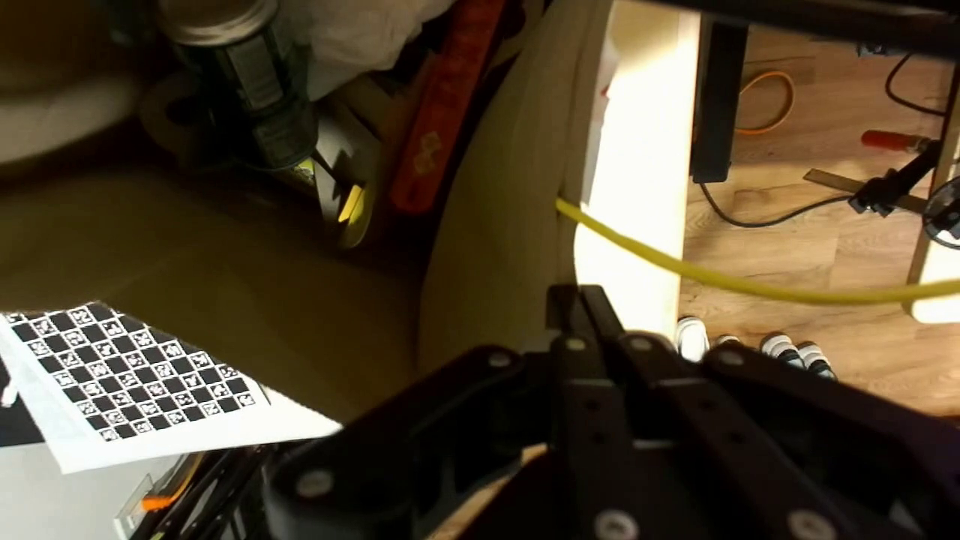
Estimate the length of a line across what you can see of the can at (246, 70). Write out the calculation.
Physical size ≈ 5.2 cm
Edges: (203, 95), (293, 45)
Size in the image = √((293 − 203)² + (95 − 45)²) = 103 px
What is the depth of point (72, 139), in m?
0.26
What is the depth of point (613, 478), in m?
0.08
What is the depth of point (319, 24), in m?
0.27
